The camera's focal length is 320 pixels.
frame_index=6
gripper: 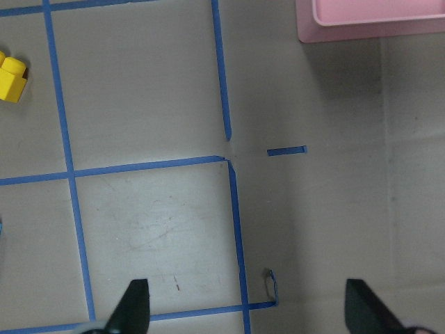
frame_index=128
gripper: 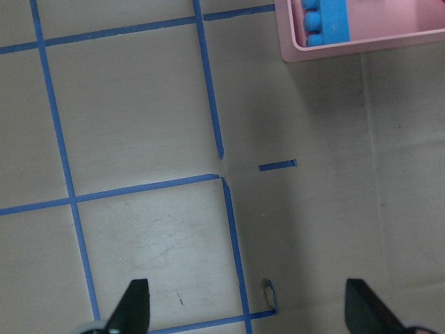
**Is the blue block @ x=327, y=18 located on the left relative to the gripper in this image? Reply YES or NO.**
NO.

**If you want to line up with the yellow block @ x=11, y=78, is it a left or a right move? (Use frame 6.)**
left

